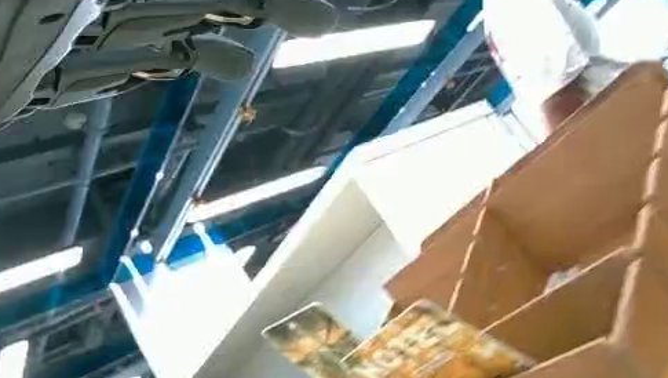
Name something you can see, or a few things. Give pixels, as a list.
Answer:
- box (620, 237)

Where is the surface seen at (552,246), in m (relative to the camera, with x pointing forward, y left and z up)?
(0.289, -0.107, -0.028)

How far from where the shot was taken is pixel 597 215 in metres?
0.272

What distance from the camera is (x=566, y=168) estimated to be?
275 mm

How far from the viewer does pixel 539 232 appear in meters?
0.291

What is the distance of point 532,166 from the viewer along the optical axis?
0.285 metres

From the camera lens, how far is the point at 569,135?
0.271 m

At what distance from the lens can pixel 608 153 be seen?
262mm

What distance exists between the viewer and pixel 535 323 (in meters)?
0.195

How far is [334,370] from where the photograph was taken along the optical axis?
0.274 meters

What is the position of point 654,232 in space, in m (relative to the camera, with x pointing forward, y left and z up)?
(0.182, -0.099, -0.014)
